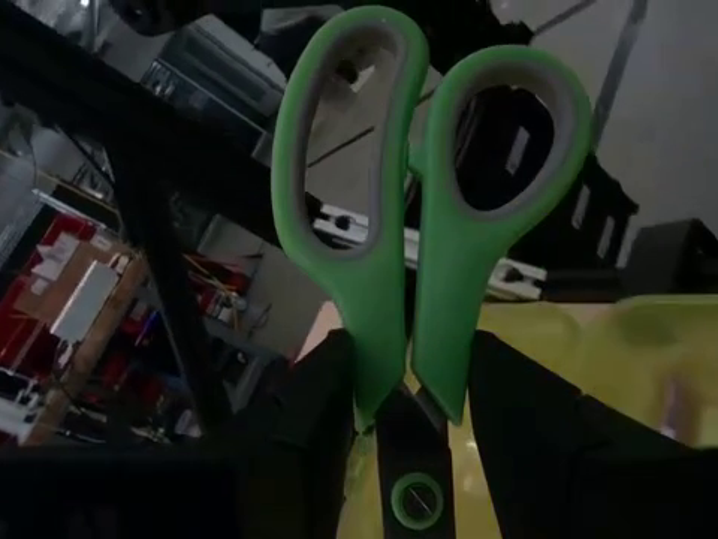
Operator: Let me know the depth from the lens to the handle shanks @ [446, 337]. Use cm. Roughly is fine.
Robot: 10 cm
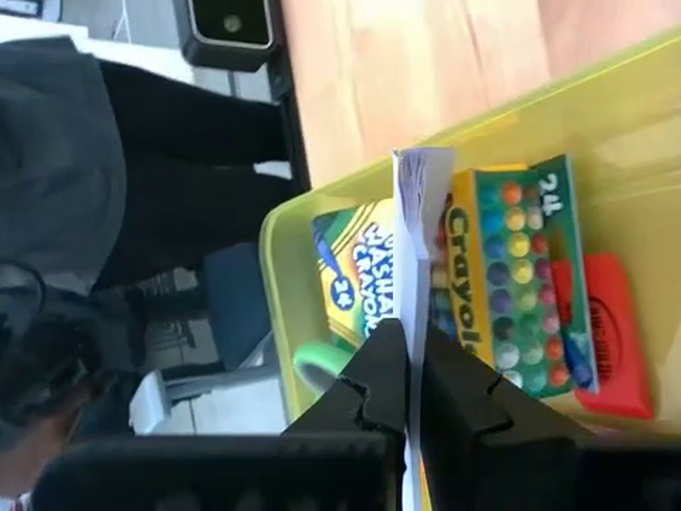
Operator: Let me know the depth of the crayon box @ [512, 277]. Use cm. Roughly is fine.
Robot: 13 cm
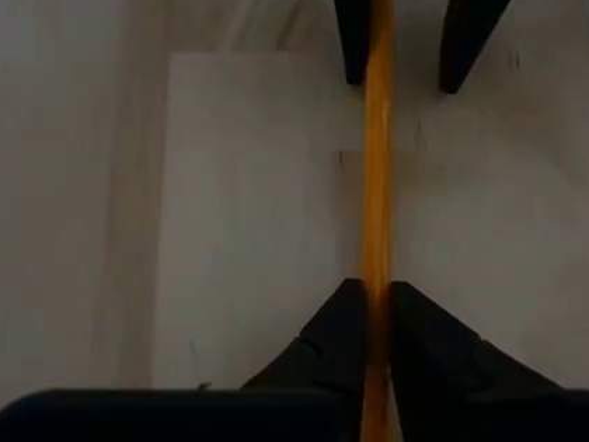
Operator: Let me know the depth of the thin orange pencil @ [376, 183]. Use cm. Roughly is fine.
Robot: 12 cm
